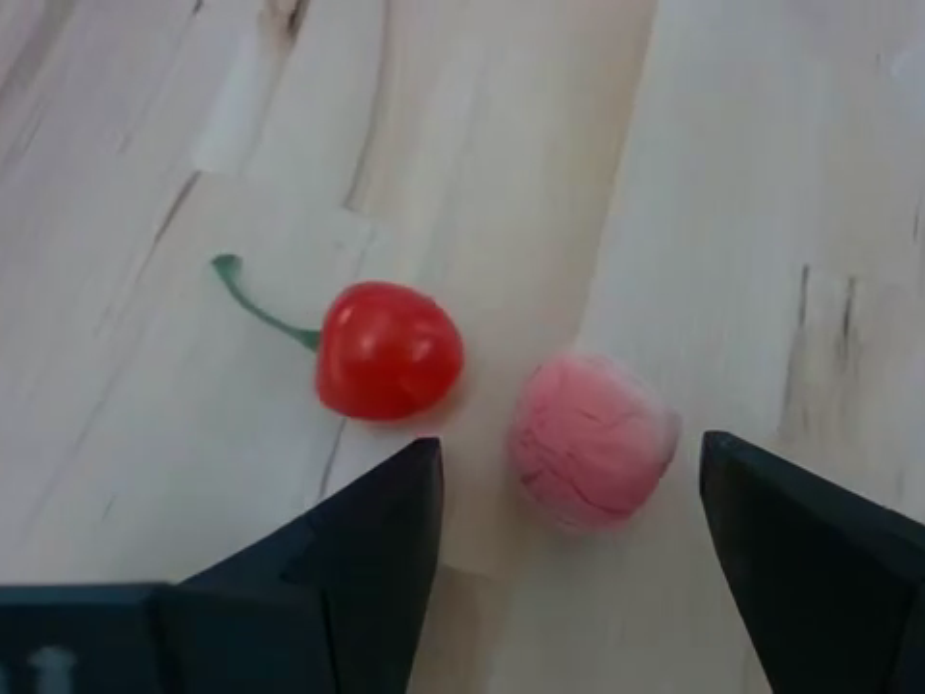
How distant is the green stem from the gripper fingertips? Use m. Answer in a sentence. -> The green stem sits 0.078 metres from the gripper's fingertips.
